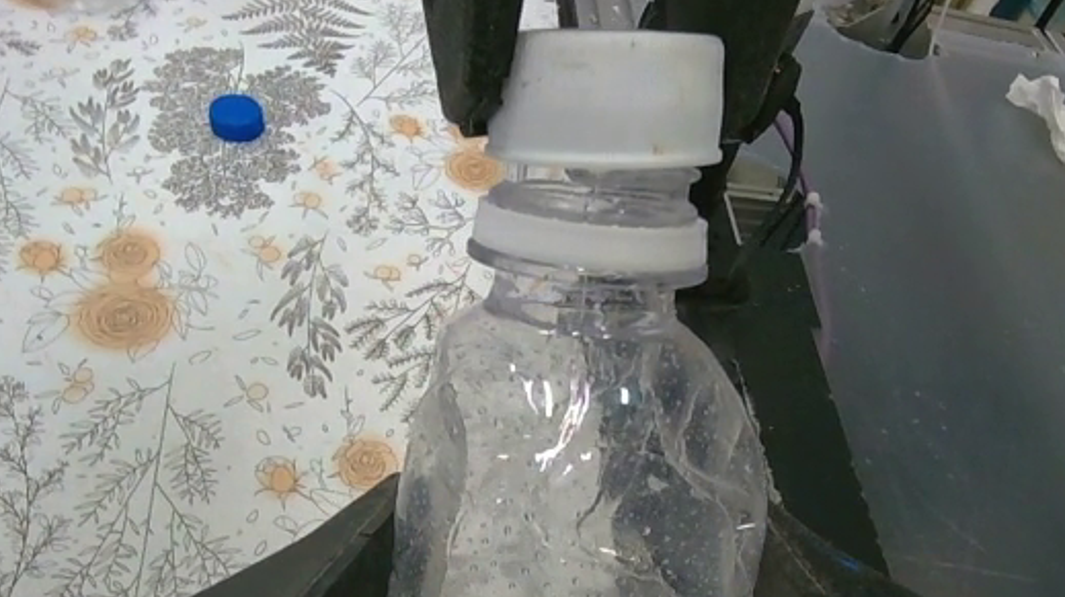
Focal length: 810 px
**Question:** Camera's view: is leftward or rightward the way to push the small bottle at (583, 491) so it ends up touching the small blue cap at (237, 122)?
a: leftward
b: rightward
**Answer:** a

**Question:** To get the small blue cap at (237, 122) sharp after focusing on the small bottle at (583, 491), would the focus have to move farther out?
a: yes
b: no
**Answer:** a

**Question:** The small blue cap at (237, 122) should sit in the middle of the final image. Trimming is not allowed, only adding canvas: which side, left or right?
a: left
b: right
**Answer:** a

**Question:** Rebuilding this photo as paper cutout layers, should the small blue cap at (237, 122) be placed in front of the small bottle at (583, 491)?
a: yes
b: no
**Answer:** b

